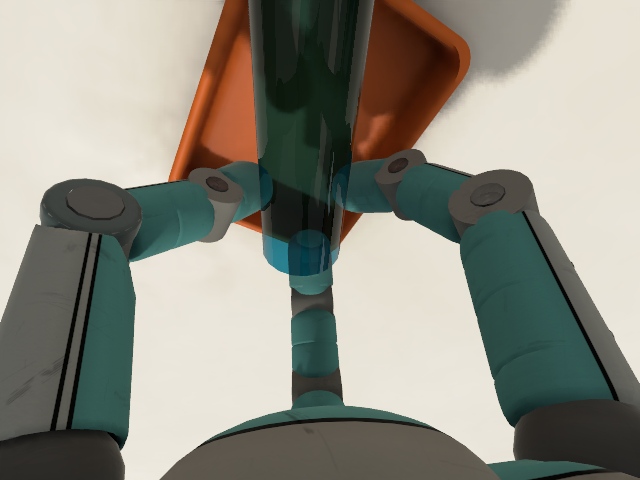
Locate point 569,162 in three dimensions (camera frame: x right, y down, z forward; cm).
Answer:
(15.6, -4.9, 22.0)

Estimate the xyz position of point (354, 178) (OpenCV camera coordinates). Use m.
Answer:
(0.014, -0.025, 0.141)

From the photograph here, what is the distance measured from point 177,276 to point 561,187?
27.6 cm

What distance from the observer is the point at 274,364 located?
1.134 feet

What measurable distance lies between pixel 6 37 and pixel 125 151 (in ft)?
0.221

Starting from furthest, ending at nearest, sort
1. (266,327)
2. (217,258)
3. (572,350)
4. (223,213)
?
(266,327) → (217,258) → (223,213) → (572,350)

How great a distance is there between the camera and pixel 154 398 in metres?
0.376

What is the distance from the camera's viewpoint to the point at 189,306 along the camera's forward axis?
28.7 cm

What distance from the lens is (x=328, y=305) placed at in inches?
6.53

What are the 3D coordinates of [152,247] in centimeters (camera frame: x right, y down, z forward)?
(-4.9, 0.2, 10.1)

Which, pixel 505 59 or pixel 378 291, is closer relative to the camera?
pixel 505 59

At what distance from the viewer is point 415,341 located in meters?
0.333

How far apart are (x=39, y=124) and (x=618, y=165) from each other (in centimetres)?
34.4

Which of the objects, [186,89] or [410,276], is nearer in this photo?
[186,89]

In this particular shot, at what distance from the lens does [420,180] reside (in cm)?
11.6

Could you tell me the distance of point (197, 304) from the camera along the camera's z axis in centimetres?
28.6

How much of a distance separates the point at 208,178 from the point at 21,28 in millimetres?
131

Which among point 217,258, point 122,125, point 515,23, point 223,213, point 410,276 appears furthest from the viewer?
point 410,276

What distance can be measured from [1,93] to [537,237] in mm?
246

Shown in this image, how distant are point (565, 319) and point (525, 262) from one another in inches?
0.58

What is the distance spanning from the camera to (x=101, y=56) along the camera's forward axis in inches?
6.71

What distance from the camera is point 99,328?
68 millimetres

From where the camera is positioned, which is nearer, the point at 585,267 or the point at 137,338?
the point at 585,267
